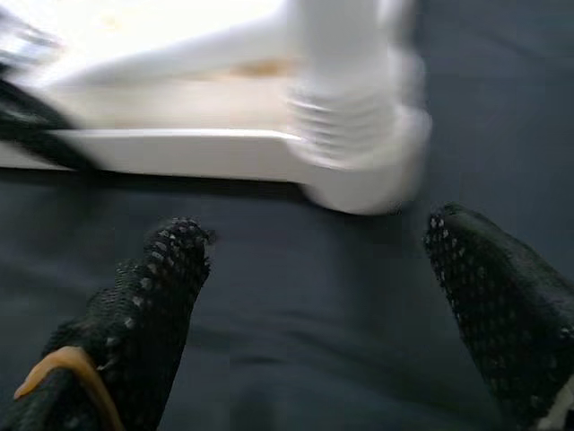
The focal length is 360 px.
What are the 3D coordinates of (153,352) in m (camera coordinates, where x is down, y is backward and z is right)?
(0.025, -0.065, -0.024)

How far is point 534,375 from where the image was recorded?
62 millimetres

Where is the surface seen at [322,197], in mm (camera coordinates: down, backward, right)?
(-8, -181, 17)

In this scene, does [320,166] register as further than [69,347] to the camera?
Yes

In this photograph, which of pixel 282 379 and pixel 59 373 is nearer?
pixel 59 373

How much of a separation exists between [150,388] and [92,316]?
1.6 cm

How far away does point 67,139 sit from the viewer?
0.730 feet

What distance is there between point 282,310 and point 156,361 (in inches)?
3.78

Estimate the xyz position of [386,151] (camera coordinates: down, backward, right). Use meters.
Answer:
(-0.026, -0.151, 0.041)

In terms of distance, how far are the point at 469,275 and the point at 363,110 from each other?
82mm

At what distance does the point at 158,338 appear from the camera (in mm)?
67

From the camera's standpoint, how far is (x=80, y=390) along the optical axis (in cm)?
5.4

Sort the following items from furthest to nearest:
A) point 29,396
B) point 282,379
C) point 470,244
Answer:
point 282,379
point 470,244
point 29,396

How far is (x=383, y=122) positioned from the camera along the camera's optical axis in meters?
0.145

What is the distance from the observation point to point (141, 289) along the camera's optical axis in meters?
0.066

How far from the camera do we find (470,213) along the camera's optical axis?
86 millimetres

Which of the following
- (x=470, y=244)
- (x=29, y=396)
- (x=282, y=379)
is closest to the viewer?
(x=29, y=396)

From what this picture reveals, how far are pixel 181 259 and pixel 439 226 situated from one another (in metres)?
0.064

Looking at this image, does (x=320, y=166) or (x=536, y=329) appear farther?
(x=320, y=166)

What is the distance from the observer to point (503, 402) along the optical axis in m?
0.068

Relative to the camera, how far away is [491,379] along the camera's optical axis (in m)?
0.070

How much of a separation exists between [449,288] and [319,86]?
0.084 m
